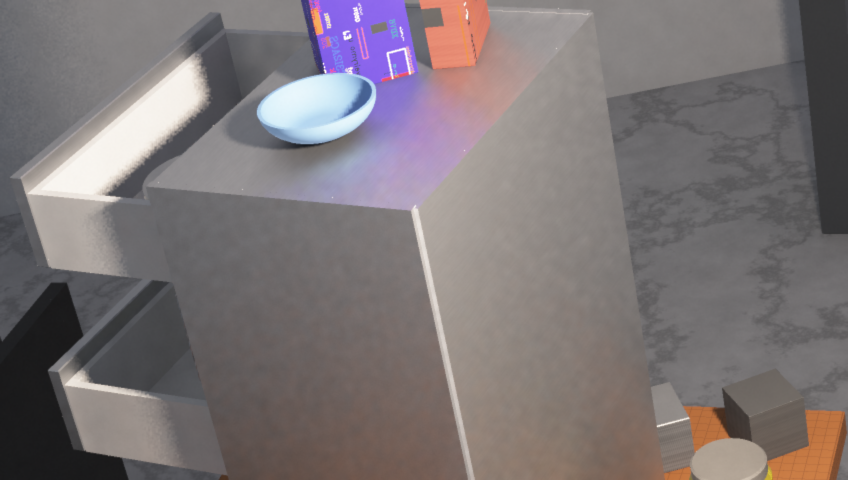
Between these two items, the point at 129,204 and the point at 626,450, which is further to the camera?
the point at 626,450

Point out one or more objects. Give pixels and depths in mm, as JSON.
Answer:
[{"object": "cube", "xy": [767, 413], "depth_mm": 1959}]

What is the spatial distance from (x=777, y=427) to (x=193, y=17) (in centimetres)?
249.1

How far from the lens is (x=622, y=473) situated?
1.887 metres

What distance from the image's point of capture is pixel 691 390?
11.167ft

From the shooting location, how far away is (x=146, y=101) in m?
1.817

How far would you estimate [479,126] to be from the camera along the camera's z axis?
1.594 meters

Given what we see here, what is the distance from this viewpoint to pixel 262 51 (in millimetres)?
1907

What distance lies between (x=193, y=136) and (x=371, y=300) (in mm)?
392

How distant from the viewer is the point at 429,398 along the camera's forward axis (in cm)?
158.8

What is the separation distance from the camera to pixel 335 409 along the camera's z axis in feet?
5.391

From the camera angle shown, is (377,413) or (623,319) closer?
(377,413)

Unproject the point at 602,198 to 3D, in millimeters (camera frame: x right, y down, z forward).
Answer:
(156, -36, 1792)

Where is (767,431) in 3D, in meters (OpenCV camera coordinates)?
(0.330, 0.184, 1.969)

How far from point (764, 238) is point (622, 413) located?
196.2 centimetres

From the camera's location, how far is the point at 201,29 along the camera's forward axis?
1.895 m

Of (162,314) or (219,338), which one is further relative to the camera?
(162,314)

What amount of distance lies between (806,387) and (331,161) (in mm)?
1920
